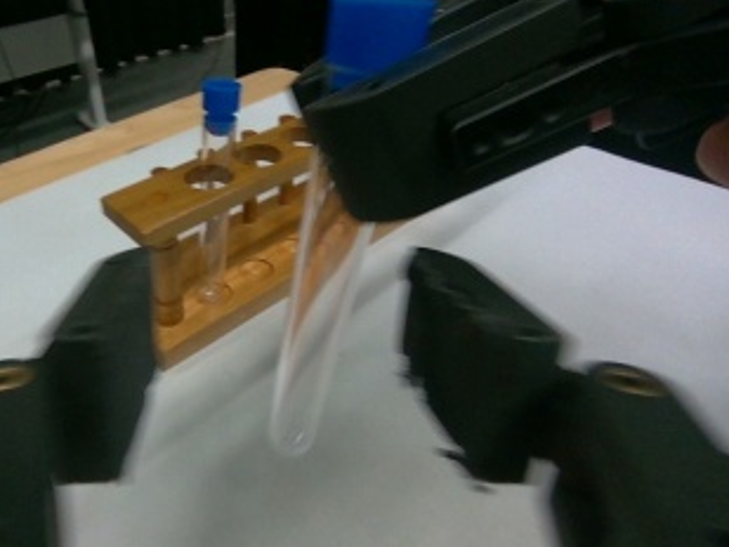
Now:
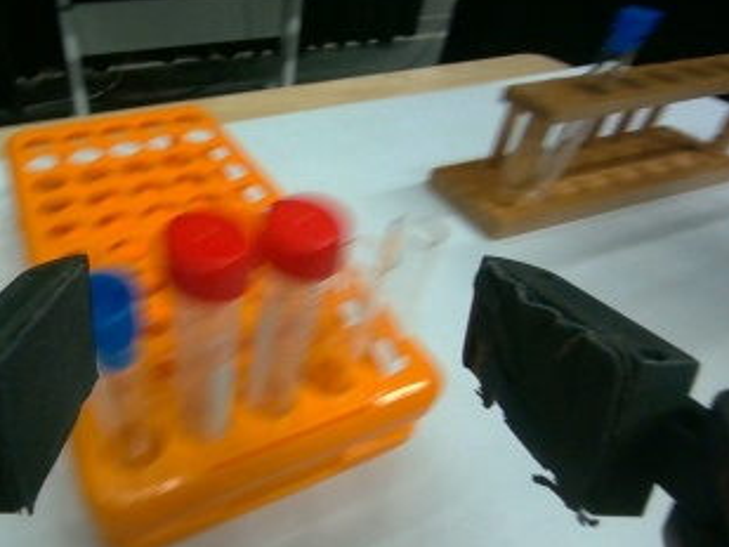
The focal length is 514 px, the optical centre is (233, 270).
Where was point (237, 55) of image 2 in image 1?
[45, 85]
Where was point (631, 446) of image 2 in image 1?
on the gripper
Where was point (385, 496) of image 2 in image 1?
out of view
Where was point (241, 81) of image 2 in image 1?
[53, 113]
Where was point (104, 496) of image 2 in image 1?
out of view
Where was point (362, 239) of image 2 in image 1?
out of view
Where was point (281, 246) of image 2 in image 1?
moved
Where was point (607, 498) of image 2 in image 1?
on the gripper
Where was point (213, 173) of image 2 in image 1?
out of view
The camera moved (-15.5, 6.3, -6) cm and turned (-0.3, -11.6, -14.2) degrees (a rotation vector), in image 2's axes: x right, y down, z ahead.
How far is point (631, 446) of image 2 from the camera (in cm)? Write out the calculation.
In image 1: it moves with the camera, so can't triangulate
Estimated depth ≈ 6.6 cm
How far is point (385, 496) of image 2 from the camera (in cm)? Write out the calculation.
In image 1: out of view, so can't triangulate
Estimated depth ≈ 19.4 cm
